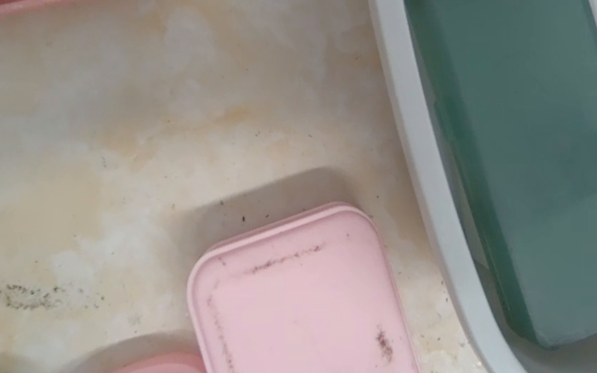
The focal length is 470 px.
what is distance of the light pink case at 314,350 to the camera 8.4 inches
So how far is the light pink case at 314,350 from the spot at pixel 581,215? 4.9 inches
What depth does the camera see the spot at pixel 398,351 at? 8.5 inches
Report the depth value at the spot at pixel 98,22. 9.0 inches
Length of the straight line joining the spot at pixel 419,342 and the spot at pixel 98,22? 8.6 inches
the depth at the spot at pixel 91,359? 9.4 inches
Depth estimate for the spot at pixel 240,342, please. 8.4 inches
